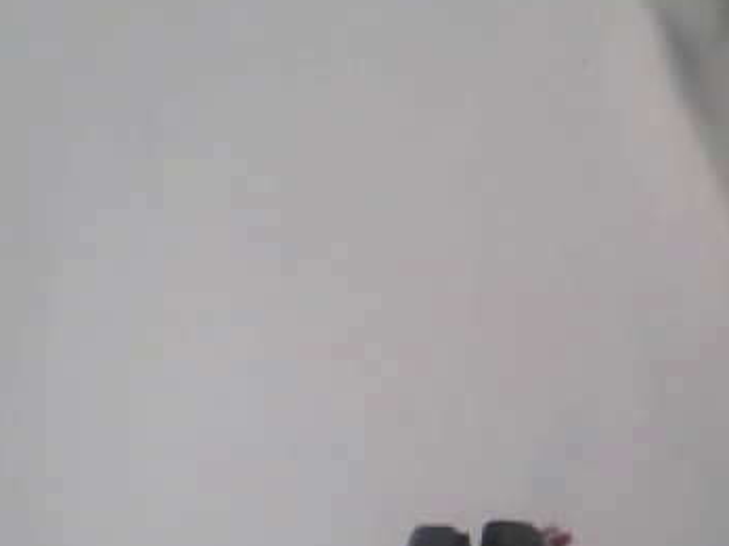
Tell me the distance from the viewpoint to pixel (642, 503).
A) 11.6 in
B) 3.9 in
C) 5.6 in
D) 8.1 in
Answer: A
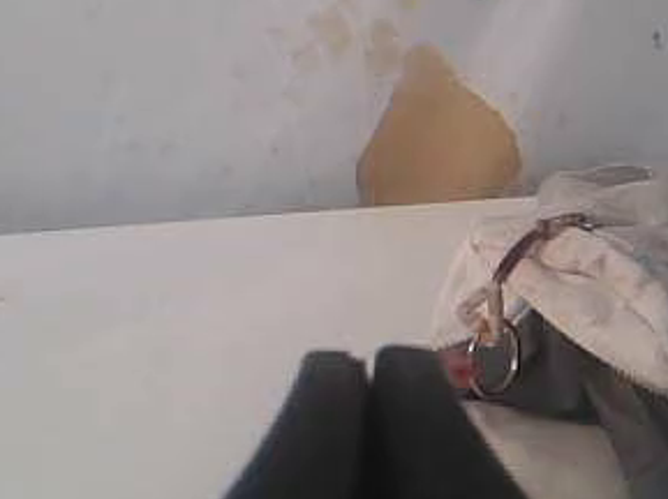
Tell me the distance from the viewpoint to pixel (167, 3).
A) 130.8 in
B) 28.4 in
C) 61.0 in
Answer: B
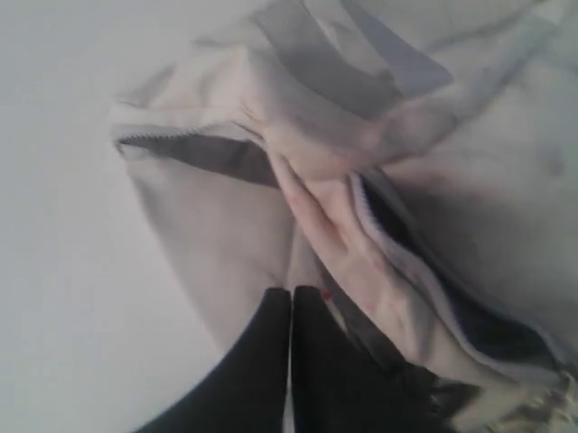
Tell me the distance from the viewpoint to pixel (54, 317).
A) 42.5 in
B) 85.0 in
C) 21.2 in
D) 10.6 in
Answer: D
